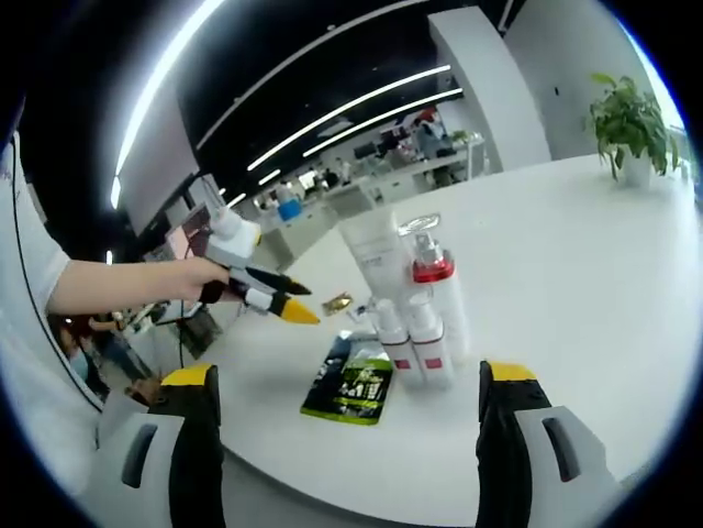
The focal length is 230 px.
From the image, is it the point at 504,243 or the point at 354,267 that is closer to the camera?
the point at 504,243

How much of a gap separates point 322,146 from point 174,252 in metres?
4.177

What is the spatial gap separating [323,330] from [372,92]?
4.418 metres

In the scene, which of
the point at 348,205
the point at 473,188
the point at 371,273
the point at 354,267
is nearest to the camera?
the point at 371,273

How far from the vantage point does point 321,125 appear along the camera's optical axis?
12.973 ft

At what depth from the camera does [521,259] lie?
32.1 centimetres

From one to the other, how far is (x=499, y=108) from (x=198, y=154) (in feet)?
9.315

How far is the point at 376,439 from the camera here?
0.613 feet

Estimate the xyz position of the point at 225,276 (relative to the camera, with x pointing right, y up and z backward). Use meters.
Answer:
(-0.166, -0.017, -0.287)

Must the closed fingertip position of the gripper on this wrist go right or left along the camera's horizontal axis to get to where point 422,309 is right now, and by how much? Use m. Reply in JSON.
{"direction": "right", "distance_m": 0.047}

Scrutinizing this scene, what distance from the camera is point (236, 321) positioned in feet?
2.137

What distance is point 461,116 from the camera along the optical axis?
11.287 ft

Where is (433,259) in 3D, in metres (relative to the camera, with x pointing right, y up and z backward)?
(0.073, 0.005, -0.190)

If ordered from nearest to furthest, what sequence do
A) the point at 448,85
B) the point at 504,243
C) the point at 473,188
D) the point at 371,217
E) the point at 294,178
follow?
the point at 371,217 → the point at 504,243 → the point at 473,188 → the point at 448,85 → the point at 294,178

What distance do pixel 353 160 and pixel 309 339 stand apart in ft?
14.831

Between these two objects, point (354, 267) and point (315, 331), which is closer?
point (315, 331)

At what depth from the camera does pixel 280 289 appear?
0.366 metres

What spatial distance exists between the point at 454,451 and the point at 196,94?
11.561ft

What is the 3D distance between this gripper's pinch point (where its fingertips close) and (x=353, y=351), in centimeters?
21.2

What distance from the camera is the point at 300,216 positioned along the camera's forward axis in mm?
2912

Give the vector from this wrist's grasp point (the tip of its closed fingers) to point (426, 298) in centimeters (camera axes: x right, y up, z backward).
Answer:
(5.0, 2.9, -4.4)

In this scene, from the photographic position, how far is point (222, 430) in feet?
0.850

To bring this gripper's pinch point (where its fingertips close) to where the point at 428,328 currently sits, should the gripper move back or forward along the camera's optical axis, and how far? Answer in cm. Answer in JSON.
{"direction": "forward", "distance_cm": 4.9}

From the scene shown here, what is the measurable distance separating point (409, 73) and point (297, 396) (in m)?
4.557

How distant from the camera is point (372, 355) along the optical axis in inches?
11.83

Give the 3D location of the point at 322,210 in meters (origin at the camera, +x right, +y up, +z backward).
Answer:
(-0.301, 0.640, -2.710)

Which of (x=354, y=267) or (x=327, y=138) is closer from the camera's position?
(x=354, y=267)
